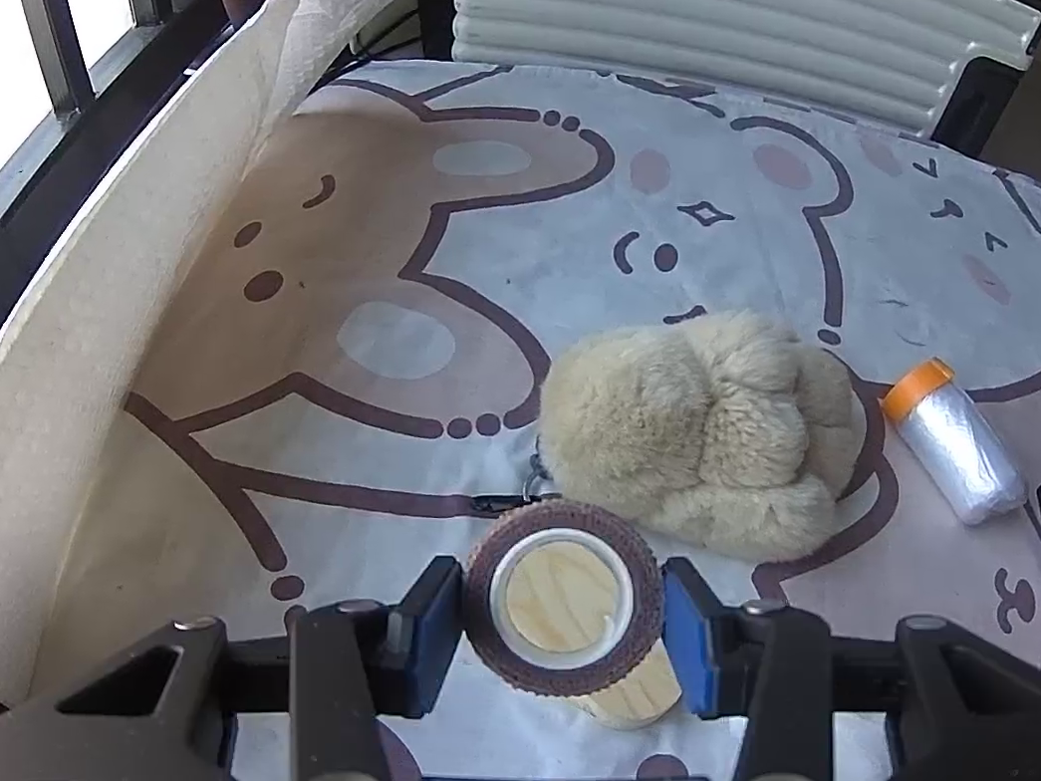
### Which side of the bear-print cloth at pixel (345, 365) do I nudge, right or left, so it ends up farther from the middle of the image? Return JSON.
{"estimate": "right"}

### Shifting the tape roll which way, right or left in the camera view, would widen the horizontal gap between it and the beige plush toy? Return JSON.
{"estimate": "left"}

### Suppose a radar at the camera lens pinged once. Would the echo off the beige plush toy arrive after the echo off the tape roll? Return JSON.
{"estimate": "yes"}

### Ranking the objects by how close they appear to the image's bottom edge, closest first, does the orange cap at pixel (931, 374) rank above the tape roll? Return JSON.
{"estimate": "no"}

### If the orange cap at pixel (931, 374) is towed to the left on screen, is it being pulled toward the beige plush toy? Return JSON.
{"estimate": "yes"}

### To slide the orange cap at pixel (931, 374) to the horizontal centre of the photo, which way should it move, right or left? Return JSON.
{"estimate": "left"}

